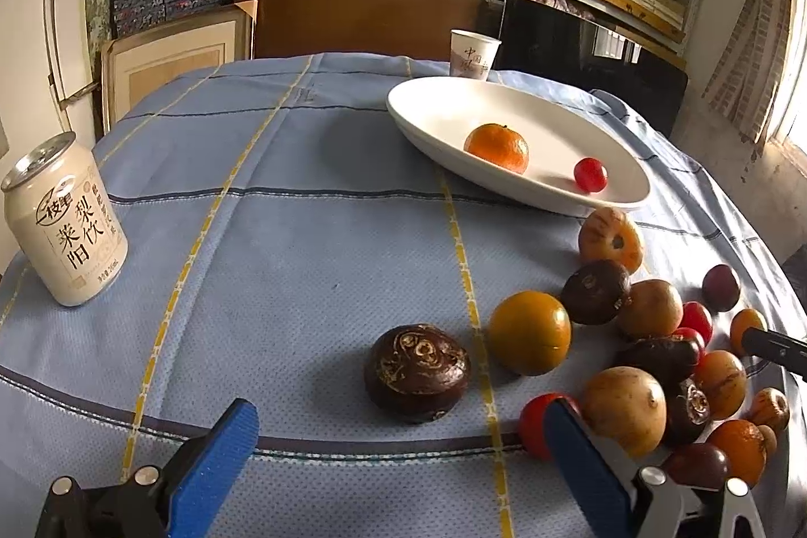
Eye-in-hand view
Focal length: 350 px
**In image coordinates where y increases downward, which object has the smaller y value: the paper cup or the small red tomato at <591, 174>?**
The paper cup.

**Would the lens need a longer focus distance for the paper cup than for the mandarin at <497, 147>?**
Yes.

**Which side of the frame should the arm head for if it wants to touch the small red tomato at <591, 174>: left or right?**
Right.

